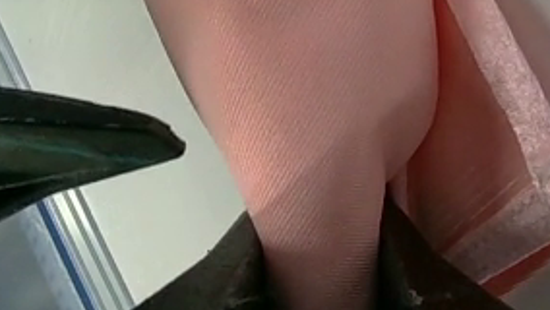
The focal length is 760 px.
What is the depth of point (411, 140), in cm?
11.3
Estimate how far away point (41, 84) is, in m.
0.323
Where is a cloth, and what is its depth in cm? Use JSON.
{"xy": [349, 62], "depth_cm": 10.4}
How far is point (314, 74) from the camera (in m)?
0.104
